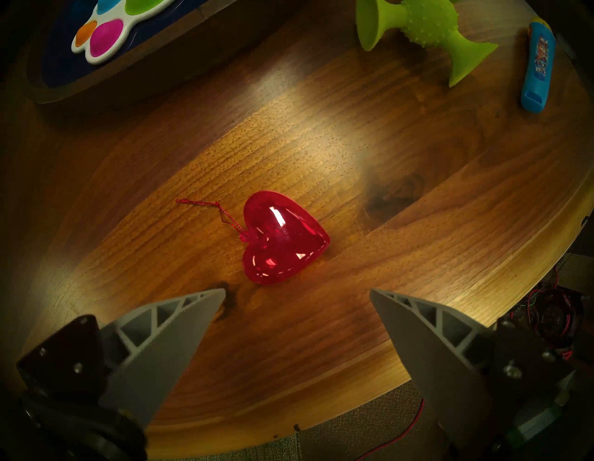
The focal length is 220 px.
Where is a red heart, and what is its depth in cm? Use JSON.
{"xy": [285, 239], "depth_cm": 16.1}
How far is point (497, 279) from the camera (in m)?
0.17
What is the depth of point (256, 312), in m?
0.18
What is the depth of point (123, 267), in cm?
18.1
